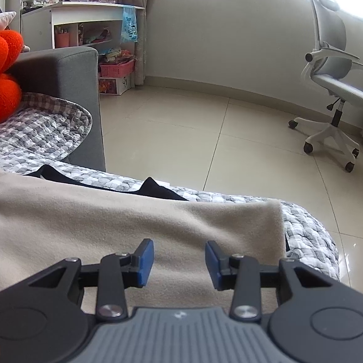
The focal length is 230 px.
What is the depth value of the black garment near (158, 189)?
About 24.2 cm
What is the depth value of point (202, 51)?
About 168.0 cm
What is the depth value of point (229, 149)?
About 118.6 cm
